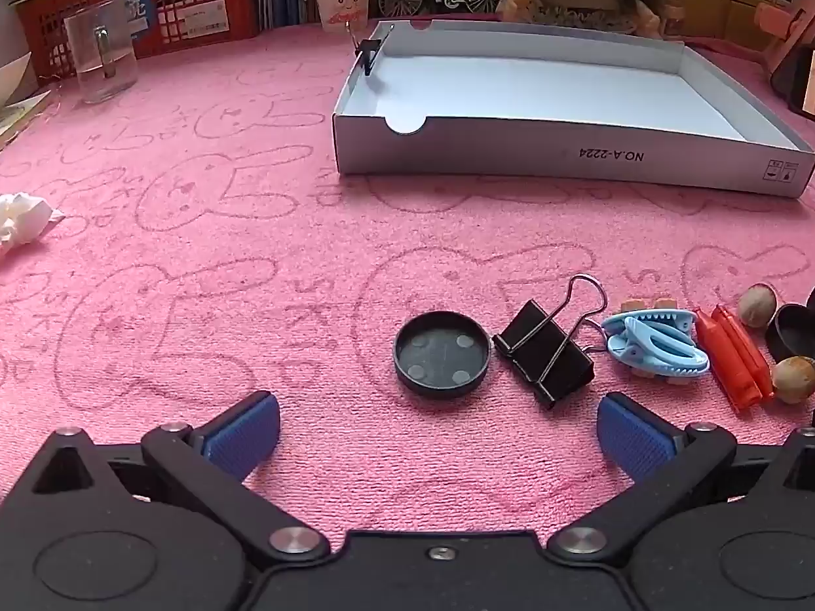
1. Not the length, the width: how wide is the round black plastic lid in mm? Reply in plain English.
To grasp the round black plastic lid, the gripper must open about 34 mm.
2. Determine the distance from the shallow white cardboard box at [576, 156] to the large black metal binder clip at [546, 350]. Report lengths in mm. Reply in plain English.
distance from the shallow white cardboard box to the large black metal binder clip is roughly 132 mm
